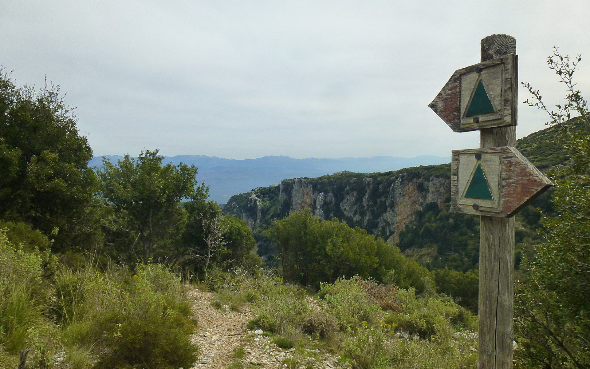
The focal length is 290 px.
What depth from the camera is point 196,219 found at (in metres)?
15.6

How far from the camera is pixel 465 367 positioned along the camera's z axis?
3316mm

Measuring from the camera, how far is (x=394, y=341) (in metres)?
4.49

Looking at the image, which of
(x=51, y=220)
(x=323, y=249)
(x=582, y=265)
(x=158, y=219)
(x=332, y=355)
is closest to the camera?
(x=582, y=265)

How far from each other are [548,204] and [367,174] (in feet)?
159

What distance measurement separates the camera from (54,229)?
782 centimetres

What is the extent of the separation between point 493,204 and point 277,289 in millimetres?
5968

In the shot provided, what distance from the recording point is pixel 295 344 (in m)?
4.29

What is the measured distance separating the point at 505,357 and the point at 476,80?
1.73m

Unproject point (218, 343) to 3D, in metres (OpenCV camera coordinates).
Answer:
(-1.15, 2.40, 4.36)

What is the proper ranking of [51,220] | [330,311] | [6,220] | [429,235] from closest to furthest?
[330,311] → [6,220] → [51,220] → [429,235]

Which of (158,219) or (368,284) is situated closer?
(368,284)

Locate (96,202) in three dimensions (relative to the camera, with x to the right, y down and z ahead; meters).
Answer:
(-7.60, 0.70, 11.05)

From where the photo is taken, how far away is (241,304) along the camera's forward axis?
636 centimetres

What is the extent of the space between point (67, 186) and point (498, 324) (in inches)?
466

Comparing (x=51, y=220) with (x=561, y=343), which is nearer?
(x=561, y=343)

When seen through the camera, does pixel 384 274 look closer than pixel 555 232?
No

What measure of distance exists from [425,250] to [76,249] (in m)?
41.3

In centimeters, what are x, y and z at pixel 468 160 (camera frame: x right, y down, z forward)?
(112, -16, 187)

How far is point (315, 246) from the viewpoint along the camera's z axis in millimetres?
19672

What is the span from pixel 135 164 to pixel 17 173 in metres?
5.49

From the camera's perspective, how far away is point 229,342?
14.6 ft

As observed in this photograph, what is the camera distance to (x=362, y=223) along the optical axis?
6425 cm
